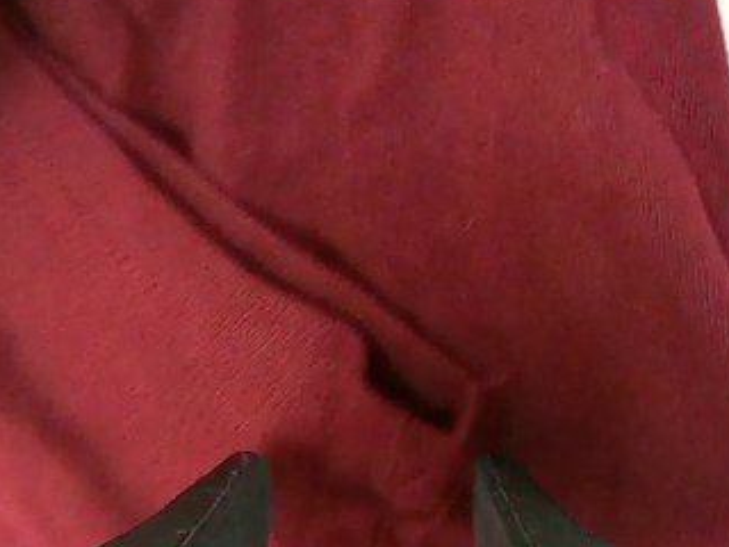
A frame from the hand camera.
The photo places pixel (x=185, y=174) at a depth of 0.14 meters.
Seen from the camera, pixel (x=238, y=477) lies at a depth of 0.13 meters.
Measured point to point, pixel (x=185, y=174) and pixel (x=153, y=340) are 0.03 meters apart.
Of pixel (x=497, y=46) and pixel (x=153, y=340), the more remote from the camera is pixel (x=153, y=340).
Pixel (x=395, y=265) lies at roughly 0.13 meters from the camera.
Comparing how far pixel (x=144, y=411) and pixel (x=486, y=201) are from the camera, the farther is pixel (x=144, y=411).
